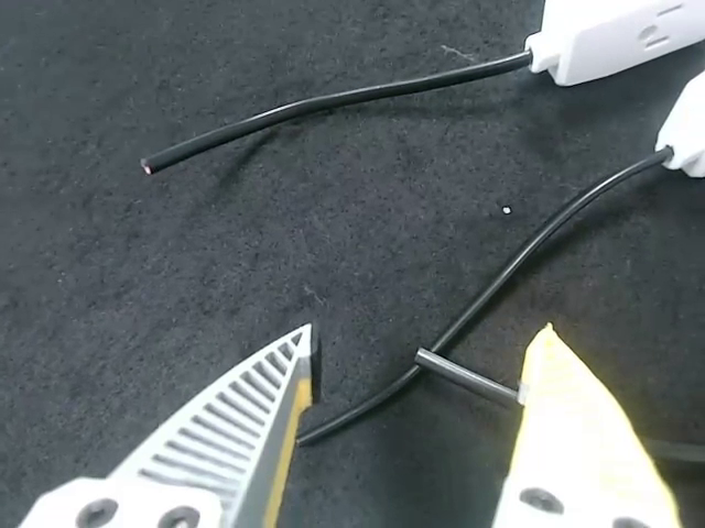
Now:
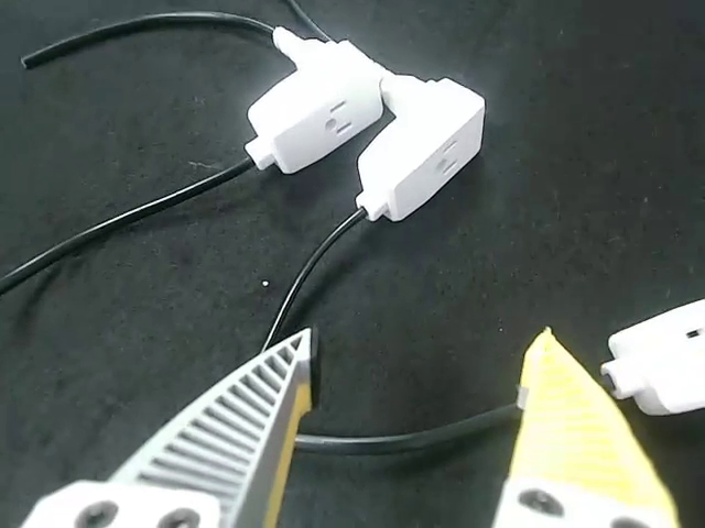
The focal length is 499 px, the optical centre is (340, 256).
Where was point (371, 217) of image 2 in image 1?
[674, 165]
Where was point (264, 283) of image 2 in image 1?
[506, 210]
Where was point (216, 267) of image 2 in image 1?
[448, 177]
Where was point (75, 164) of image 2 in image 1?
[309, 19]
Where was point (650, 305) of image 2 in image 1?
out of view
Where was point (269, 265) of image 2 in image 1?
[513, 190]
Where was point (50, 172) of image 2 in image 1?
[280, 22]
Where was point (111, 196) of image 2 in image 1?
[343, 65]
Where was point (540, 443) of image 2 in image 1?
on the gripper
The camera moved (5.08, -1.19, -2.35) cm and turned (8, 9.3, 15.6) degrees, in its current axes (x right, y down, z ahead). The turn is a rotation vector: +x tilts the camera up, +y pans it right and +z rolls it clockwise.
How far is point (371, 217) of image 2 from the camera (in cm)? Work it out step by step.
In image 1: (674, 165)
Lens distortion: small
Corrected for the turn = (674, 165) rotated by (-8, -9.3, -15.6) degrees = (539, 173)
Shift in x = 539 - 371 = 168 px
Pixels from centre = 539 - 340 = 199 px
Depth = (focal length · move right - pixels from centre · move ahead) / shift = (499 · 5.08 - 199 · (-2.35)) / 168 = (2534.92 - (-467.65)) / 168 = 3002.57 / 168 = 17.9 cm
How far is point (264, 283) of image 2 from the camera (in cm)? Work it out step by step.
In image 1: (506, 210)
Lens distortion: small
Corrected for the turn = (506, 210) rotated by (-8, -9.3, -15.6) degrees = (412, 249)
Shift in x = 412 - 264 = 148 px
Pixels from centre = 412 - 340 = 72 px
Depth = (focal length · move right - pixels from centre · move ahead) / shift = (499 · 5.08 - 72 · (-2.35)) / 148 = (2534.92 - (-169.2)) / 148 = 2704.12 / 148 = 18.3 cm
